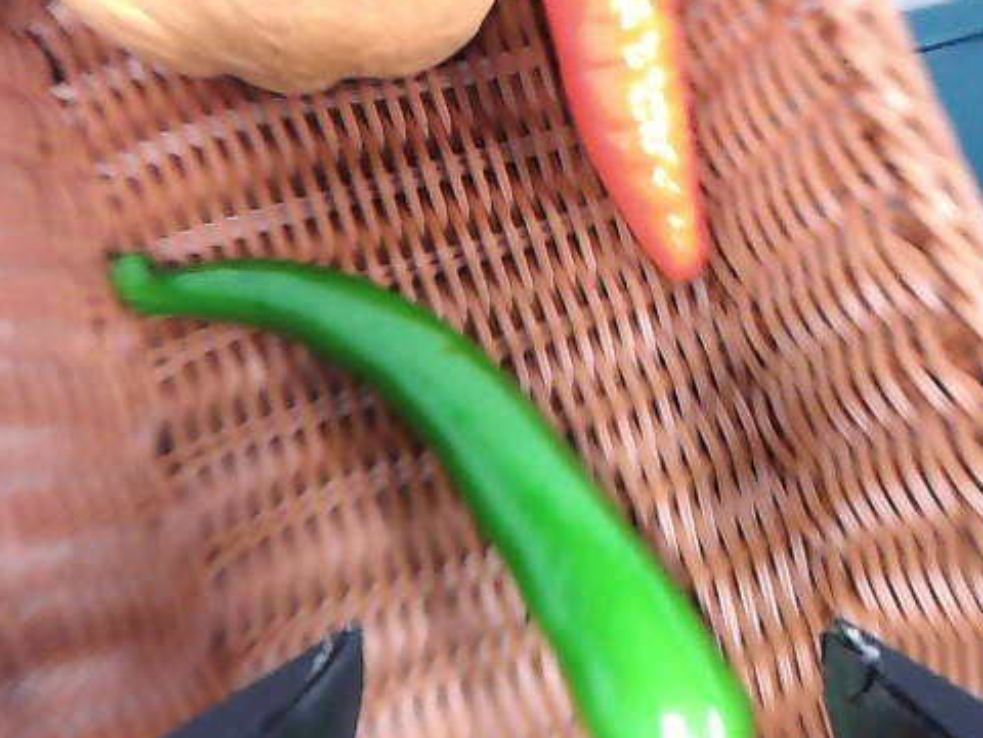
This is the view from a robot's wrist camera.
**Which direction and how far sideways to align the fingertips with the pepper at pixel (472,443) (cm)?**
left by 2.5

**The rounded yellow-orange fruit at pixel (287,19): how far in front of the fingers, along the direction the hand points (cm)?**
8.7

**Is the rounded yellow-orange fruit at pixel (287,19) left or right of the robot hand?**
left

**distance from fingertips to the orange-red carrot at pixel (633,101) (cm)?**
12.3

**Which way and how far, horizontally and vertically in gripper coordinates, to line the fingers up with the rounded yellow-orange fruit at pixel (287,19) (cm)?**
left by 6.0, up by 9.0

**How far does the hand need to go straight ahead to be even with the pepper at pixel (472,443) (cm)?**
6.1

